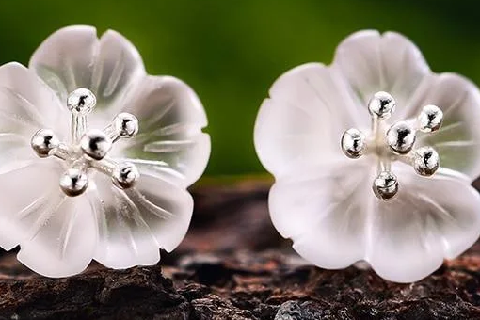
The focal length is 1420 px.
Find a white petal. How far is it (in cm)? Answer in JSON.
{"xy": [39, 218], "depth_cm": 6.9}
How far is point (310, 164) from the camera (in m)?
0.07
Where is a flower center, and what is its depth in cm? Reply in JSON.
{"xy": [88, 146], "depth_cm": 6.8}
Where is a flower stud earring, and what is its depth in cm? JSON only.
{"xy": [376, 158], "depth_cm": 7.1}
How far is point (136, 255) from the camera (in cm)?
6.9
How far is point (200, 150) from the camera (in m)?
0.07
